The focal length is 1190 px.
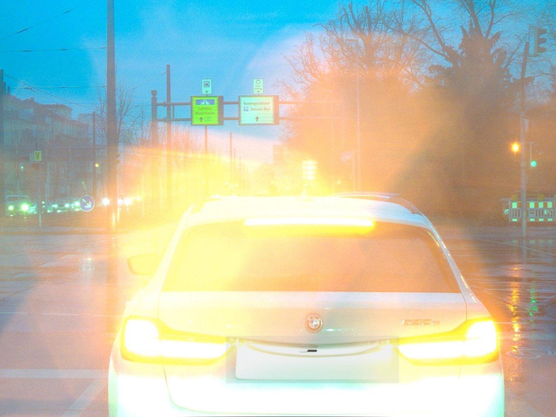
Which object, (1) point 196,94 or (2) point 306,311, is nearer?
(2) point 306,311

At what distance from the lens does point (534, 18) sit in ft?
54.3

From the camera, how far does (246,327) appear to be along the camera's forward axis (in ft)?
16.0

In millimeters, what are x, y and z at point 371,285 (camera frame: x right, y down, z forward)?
(383, 312, 4882)

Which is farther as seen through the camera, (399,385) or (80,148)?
(80,148)

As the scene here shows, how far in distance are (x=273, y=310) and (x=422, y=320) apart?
610 mm

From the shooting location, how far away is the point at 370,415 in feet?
15.9

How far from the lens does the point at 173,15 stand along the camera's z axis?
68.5 m

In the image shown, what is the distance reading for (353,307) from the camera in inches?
192

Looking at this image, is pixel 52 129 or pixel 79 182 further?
pixel 52 129

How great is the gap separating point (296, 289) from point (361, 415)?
0.57 metres

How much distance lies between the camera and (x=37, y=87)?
48.6m

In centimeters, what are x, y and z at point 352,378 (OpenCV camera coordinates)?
(30, 69, 484)

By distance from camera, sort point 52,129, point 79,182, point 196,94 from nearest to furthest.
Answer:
point 79,182 < point 52,129 < point 196,94

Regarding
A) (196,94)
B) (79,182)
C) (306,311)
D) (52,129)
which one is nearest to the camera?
(306,311)

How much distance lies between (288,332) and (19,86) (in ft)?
148

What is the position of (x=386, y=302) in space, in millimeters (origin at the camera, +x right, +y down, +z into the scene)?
(446, 385, 4897)

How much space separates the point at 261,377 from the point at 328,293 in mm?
438

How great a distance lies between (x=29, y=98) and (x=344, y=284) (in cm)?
4506

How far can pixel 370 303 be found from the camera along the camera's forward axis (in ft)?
16.0

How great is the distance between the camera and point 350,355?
4916 mm

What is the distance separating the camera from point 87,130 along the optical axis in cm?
4914

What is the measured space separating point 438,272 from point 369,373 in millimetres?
500
